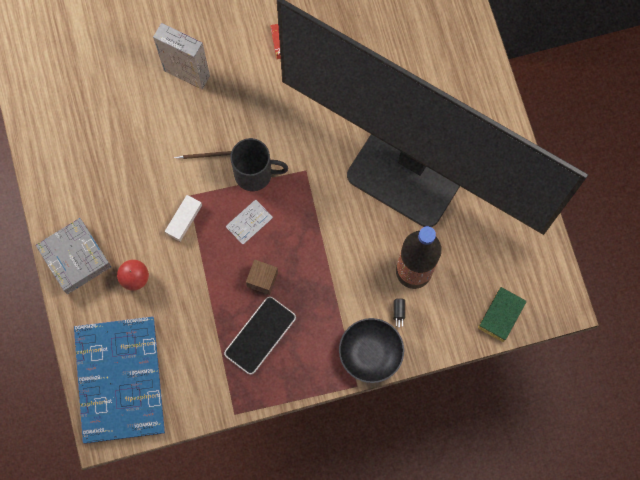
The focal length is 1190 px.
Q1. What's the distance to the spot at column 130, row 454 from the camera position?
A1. 2.37 metres.

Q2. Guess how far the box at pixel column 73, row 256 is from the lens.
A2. 2.43 metres.

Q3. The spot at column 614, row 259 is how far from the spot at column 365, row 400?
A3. 0.80 metres.

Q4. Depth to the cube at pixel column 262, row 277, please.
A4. 2.41 metres.

